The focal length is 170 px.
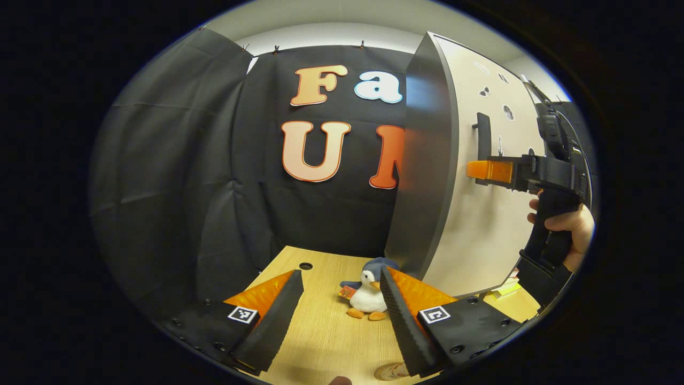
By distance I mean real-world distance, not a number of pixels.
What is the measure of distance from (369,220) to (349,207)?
0.122 meters

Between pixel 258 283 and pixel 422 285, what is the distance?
0.635m

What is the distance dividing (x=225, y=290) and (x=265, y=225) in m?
0.567

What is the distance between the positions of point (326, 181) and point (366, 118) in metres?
0.402

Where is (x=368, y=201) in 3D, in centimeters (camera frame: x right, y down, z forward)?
(13.3, 3.7, 80.4)

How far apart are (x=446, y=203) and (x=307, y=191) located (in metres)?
0.660

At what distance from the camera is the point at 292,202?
2.791ft

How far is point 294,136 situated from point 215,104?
515 mm

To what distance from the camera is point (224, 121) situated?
690mm

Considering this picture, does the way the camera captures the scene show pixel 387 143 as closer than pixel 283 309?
No

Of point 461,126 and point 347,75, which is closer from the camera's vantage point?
point 461,126

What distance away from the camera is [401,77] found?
71.2 cm

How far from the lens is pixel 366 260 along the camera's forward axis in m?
0.804

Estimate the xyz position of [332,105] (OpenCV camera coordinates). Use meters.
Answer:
(-0.040, -0.515, 0.760)

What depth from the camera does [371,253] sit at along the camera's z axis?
0.851 metres

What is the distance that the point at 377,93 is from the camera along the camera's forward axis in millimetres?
739

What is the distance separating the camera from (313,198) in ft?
2.736

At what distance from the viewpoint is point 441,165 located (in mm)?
306

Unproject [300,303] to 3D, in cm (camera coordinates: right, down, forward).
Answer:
(-13.6, 41.7, 45.2)

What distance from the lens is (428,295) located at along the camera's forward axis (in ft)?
0.281

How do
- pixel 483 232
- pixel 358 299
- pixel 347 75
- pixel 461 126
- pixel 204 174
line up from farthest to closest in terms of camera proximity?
pixel 347 75, pixel 204 174, pixel 358 299, pixel 483 232, pixel 461 126

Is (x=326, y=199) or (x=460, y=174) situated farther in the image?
(x=326, y=199)

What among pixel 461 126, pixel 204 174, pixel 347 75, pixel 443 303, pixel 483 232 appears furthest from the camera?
pixel 347 75
